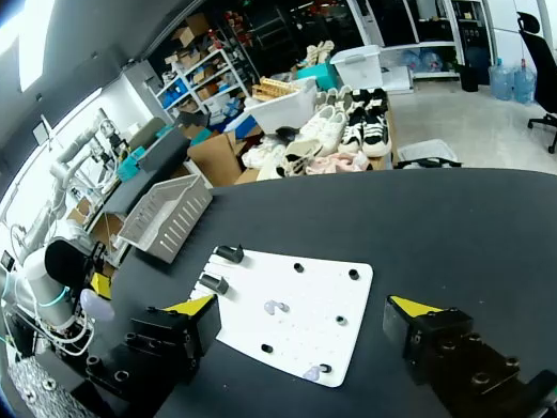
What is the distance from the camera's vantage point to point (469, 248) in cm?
20.6

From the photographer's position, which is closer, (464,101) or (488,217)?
(488,217)

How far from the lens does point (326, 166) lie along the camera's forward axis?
0.746 m

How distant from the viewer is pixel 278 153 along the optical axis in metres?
1.029

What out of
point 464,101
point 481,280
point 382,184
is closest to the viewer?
point 481,280

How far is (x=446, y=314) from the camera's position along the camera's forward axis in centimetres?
6.1

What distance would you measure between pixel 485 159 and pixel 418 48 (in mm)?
1842

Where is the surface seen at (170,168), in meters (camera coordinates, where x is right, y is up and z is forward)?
(-0.744, 0.279, 1.407)

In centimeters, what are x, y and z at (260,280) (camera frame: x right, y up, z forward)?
(-2.9, -10.8, 32.9)

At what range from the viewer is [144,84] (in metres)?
3.868

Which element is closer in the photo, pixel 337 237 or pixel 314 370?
pixel 314 370

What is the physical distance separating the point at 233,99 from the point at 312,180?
3.466 m

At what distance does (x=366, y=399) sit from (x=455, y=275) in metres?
0.177

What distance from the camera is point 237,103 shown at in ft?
11.049

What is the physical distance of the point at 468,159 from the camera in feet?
3.722

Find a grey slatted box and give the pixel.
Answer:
(165, 218)

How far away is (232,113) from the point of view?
3354 mm

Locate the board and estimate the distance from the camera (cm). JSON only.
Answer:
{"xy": [325, 294], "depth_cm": 26.5}

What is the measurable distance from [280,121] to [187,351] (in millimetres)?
1314
